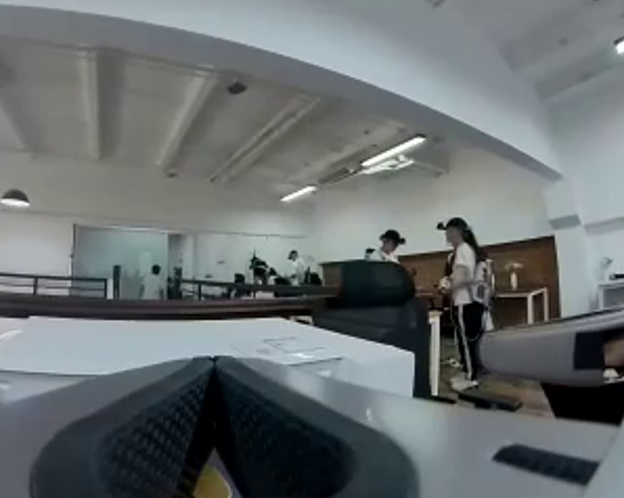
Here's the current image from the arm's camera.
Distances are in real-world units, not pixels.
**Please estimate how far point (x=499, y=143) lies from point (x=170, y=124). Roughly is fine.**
390 centimetres.

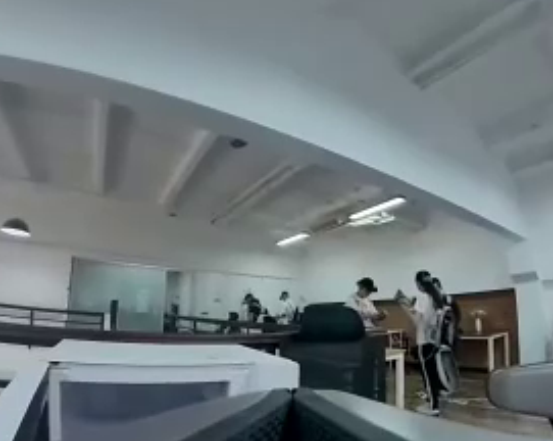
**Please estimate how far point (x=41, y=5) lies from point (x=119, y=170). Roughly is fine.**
352 centimetres.

